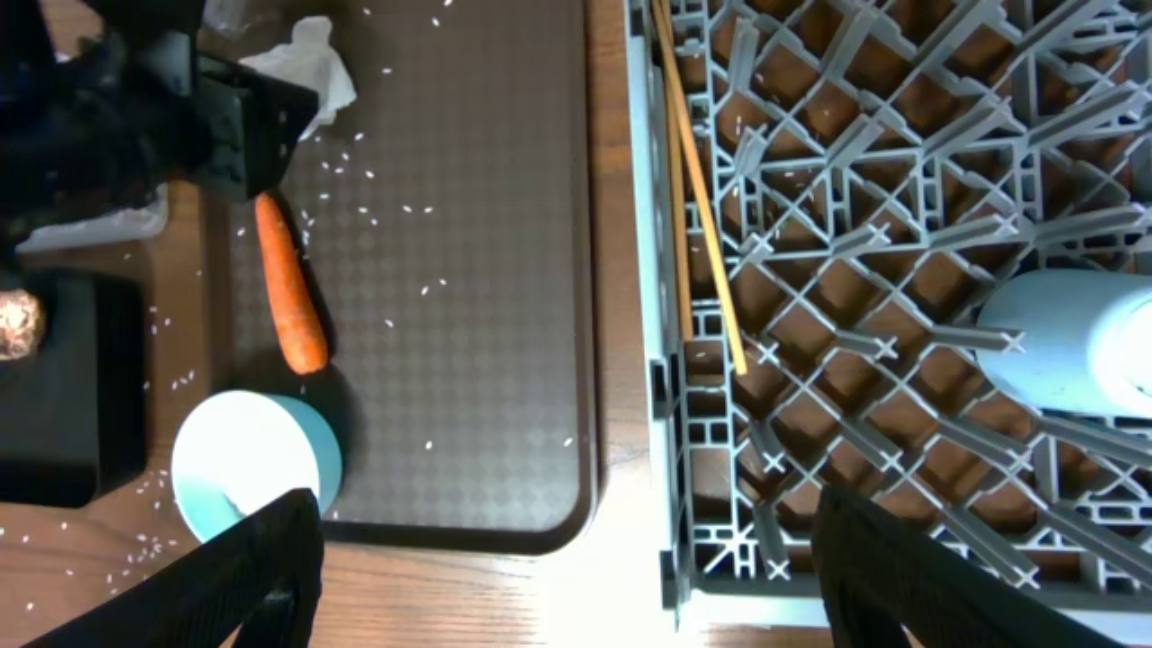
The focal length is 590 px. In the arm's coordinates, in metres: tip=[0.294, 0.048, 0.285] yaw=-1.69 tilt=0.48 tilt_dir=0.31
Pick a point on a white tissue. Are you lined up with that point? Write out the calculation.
White tissue: pixel (306, 63)
Where the gripper would land: (658, 394)
Offset right in the image ≈ -0.252 m
Offset up in the image ≈ 0.218 m
Image right, in the arm's axes = (cos(yaw), sin(yaw)) = (cos(-1.69), sin(-1.69)) = (-0.119, -0.993)
Image up, in the arm's axes = (-sin(yaw), cos(yaw)) = (0.993, -0.119)
Move = offset right × image right + offset up × image up = -0.252 × (-0.119, -0.993) + 0.218 × (0.993, -0.119) = (0.246, 0.224) m
New position = tip + move = (0.294, 0.048) + (0.246, 0.224) = (0.540, 0.272) m
Distance to move = √(0.246² + 0.224²) = 0.333 m
Lined up (within 0.02 m)? 0.333 ≥ 0.02, so no
